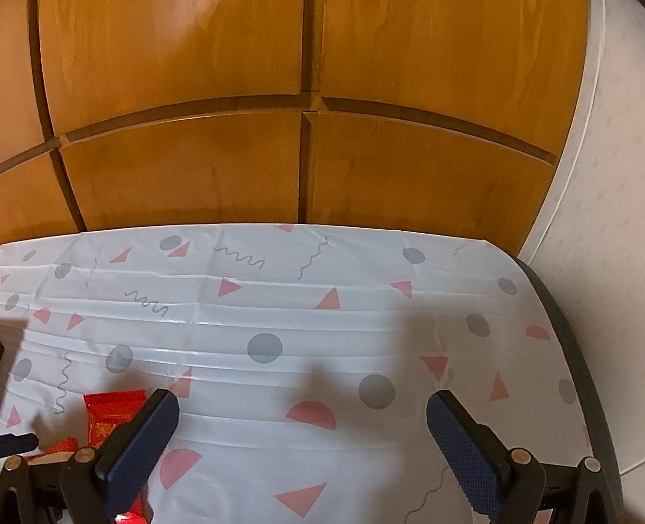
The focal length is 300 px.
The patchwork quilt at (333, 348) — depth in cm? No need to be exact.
I can't tell, because I don't see any patchwork quilt.
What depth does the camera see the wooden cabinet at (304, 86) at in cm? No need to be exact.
30 cm
